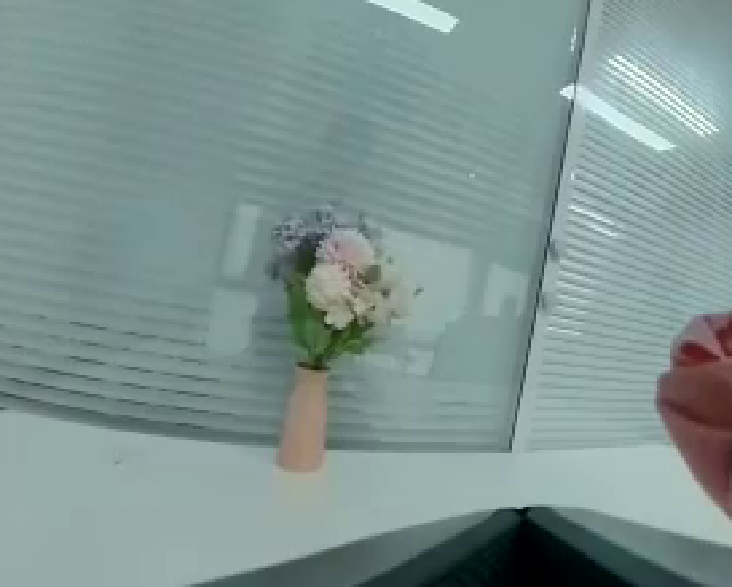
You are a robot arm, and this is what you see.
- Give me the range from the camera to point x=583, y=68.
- About 63.4 cm
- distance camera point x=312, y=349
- About 47.9 cm
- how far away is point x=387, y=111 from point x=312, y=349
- About 36.2 cm
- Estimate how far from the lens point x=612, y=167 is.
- About 66.3 cm
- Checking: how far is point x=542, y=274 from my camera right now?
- About 63.8 cm
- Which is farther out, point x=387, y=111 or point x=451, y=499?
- Point x=387, y=111
